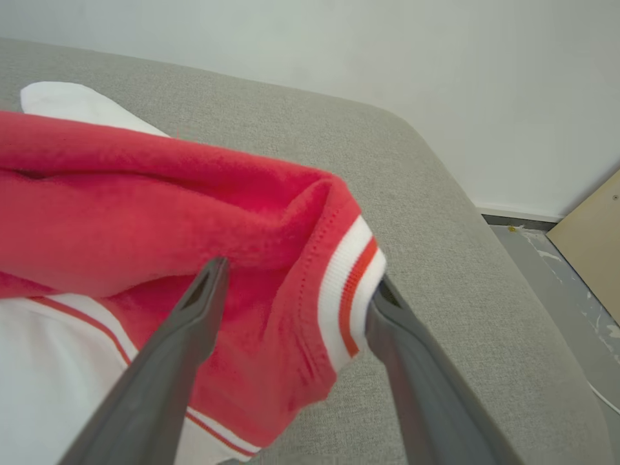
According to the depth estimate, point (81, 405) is 5.1 in from the camera.
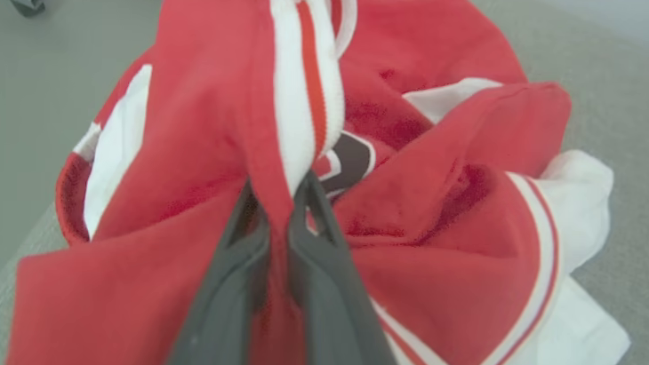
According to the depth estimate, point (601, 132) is 11.7 in from the camera.
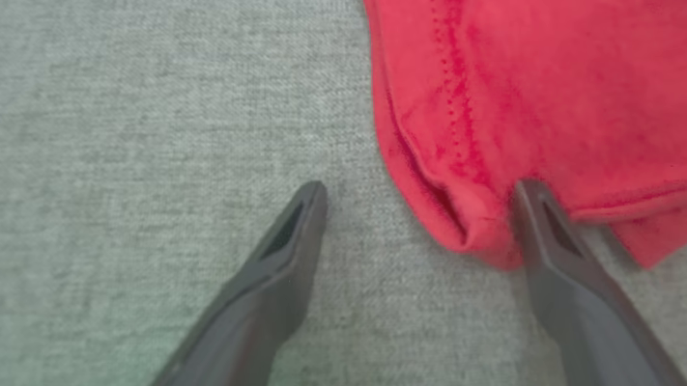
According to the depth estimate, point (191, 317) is 3.8 in from the camera.
